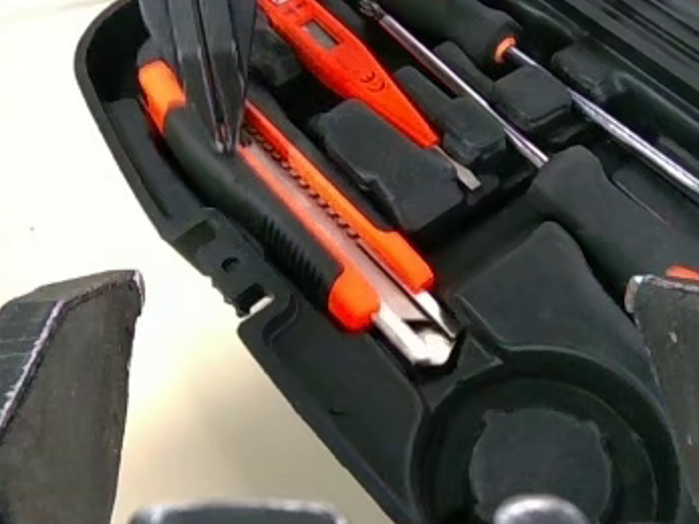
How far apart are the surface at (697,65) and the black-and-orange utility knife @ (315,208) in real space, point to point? About 11.4 cm.
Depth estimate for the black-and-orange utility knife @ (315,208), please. About 21.9 cm.
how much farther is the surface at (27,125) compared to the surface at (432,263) About 6.6 cm.
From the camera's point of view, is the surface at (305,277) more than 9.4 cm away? Yep.
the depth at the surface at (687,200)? About 21.5 cm.
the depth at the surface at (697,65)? About 22.4 cm.
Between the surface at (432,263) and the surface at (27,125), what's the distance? About 16.2 cm.
